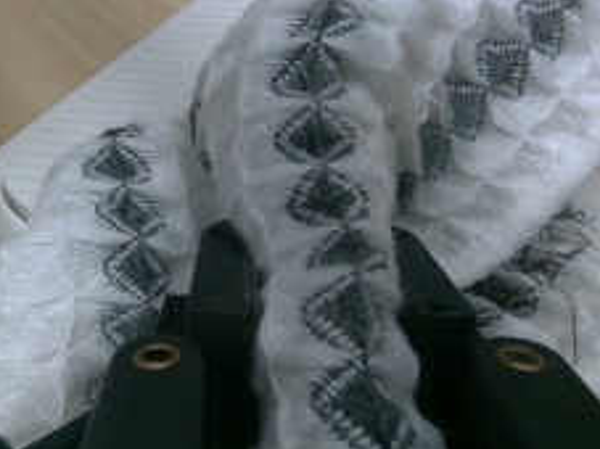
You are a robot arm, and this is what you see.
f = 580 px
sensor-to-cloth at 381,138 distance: 7.4 cm
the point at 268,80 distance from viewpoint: 7.3 cm
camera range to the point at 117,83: 17.3 cm
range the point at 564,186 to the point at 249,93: 5.3 cm
